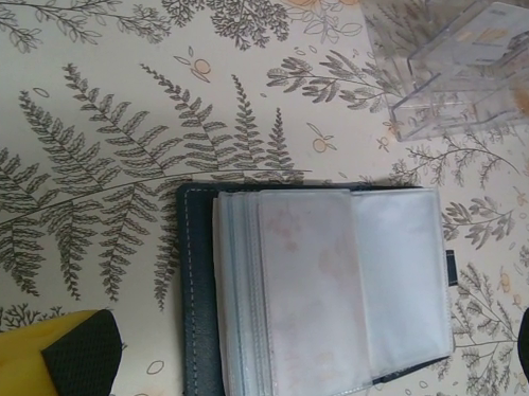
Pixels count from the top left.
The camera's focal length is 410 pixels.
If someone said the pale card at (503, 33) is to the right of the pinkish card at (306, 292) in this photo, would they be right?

yes

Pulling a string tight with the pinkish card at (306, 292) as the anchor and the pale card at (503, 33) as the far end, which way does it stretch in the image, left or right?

right

